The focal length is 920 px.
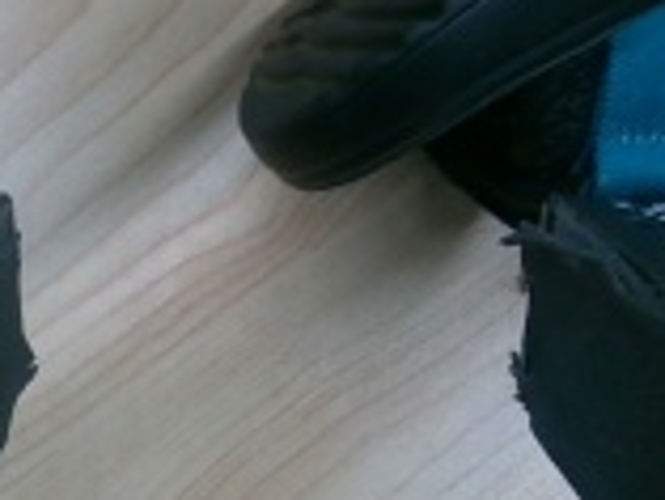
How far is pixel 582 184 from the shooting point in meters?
0.15

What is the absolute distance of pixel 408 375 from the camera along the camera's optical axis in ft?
0.63

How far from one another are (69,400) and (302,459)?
5.0cm

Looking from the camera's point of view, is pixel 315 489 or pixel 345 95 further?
pixel 315 489

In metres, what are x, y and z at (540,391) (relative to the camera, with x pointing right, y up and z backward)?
(0.024, -0.017, -0.113)

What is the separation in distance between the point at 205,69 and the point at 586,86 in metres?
0.09

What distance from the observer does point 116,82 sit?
0.645 feet

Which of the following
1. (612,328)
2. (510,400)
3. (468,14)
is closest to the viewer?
(612,328)

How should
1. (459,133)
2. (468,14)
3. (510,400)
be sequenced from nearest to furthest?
(468,14) < (459,133) < (510,400)

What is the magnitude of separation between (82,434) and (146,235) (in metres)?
0.04

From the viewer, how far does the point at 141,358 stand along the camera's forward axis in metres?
0.19

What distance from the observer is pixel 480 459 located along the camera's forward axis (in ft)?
0.63

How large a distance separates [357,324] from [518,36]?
0.08 metres

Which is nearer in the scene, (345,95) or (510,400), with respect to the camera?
(345,95)

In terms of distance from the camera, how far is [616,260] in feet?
0.32

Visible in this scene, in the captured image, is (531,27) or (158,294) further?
(158,294)

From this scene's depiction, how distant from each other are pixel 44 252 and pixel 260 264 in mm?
46

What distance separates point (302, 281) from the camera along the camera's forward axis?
194 millimetres

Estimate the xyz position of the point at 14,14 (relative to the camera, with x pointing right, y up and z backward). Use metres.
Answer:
(-0.070, 0.052, -0.197)

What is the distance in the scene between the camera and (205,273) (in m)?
0.19

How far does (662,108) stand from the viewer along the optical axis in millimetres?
145

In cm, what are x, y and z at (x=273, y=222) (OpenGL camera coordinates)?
(-1.3, 0.6, -19.5)

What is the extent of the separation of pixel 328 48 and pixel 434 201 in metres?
0.06
